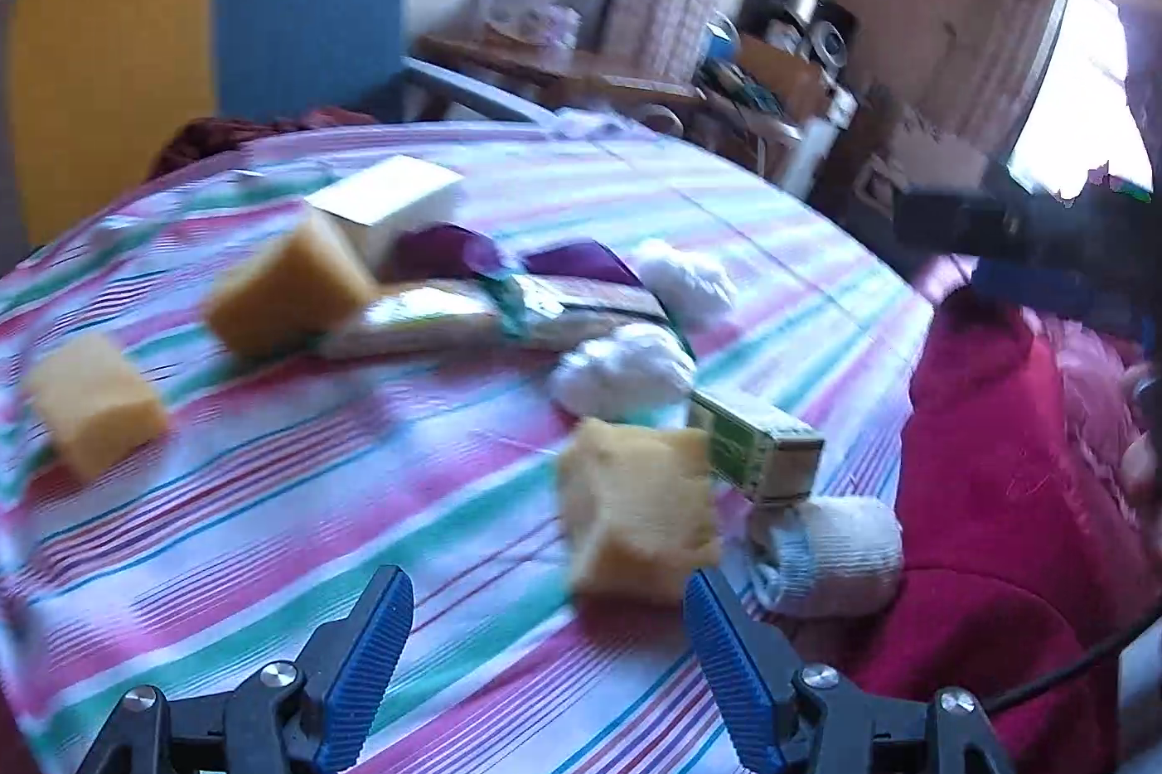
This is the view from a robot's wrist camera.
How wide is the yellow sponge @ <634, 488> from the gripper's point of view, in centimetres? Around 6.1 cm.
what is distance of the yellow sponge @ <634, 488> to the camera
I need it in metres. Around 0.187 m.
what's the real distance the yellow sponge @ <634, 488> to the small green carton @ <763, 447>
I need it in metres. Around 0.055 m.
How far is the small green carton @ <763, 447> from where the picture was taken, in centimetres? Around 18.8 cm.
